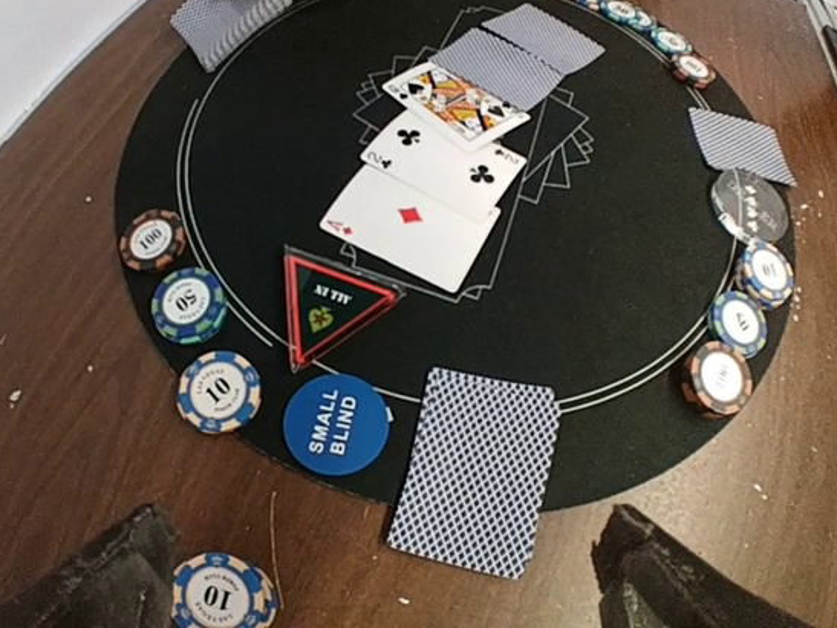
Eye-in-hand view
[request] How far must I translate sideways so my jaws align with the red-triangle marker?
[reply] left: 27 mm
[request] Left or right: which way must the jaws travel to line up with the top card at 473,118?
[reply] right
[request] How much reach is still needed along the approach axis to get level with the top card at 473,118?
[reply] 272 mm
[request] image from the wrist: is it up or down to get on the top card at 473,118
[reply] up
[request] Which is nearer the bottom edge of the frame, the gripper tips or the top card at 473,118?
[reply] the gripper tips
